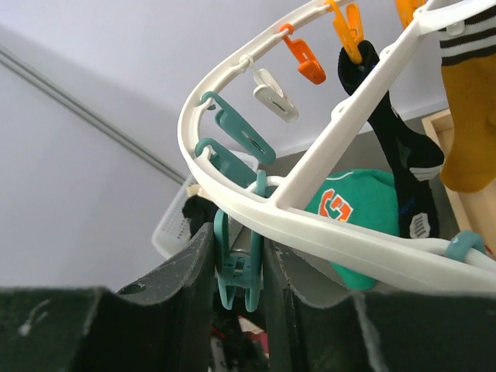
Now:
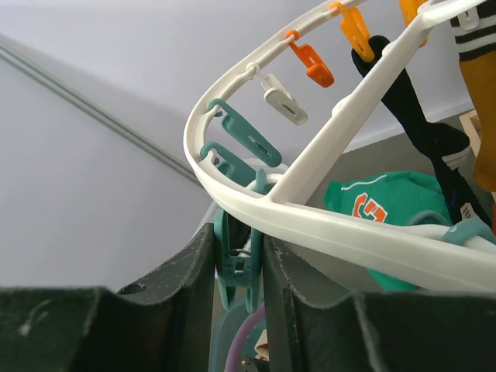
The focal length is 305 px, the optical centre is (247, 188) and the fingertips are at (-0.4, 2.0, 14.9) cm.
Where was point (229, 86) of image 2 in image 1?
[222, 78]
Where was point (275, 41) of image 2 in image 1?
[269, 34]
